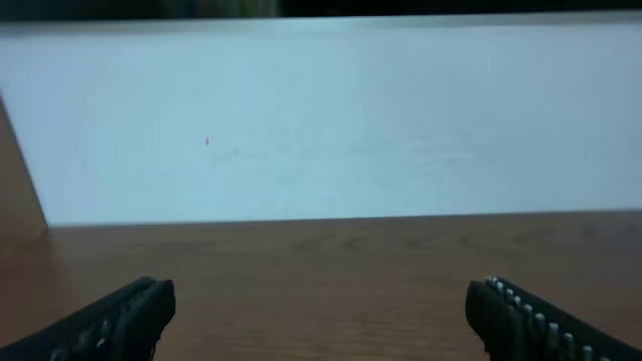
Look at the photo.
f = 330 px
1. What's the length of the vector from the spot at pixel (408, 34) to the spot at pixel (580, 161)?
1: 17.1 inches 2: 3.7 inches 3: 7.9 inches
1
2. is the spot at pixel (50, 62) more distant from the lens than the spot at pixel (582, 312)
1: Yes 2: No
1
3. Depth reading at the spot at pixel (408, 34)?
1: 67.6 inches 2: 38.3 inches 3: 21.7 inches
3
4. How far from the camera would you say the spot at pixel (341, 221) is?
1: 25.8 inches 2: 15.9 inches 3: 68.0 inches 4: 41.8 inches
1
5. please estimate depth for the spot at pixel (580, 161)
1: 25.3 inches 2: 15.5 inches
1
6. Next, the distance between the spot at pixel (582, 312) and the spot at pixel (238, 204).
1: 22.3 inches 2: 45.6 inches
1
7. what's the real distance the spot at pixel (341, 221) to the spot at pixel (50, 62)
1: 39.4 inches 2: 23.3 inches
2
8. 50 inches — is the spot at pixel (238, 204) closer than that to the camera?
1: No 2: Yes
2
